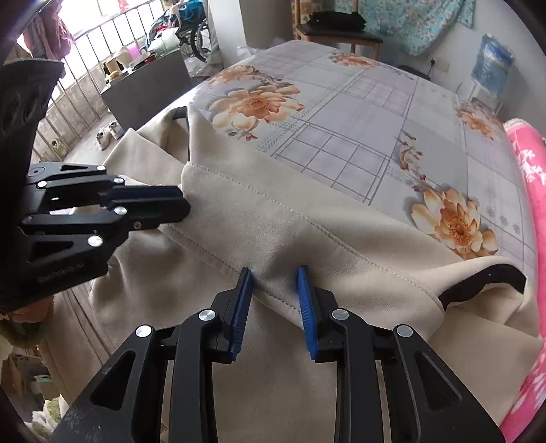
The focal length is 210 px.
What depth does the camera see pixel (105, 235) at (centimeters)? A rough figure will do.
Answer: About 8 cm from the camera.
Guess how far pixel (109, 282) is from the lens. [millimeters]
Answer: It's roughly 126 mm from the lens.
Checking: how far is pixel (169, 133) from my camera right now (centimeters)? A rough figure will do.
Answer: 21 cm, roughly.
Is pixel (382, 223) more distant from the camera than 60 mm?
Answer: yes
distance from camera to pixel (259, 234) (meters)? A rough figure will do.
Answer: That's 0.13 m.
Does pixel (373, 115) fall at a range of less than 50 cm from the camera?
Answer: yes
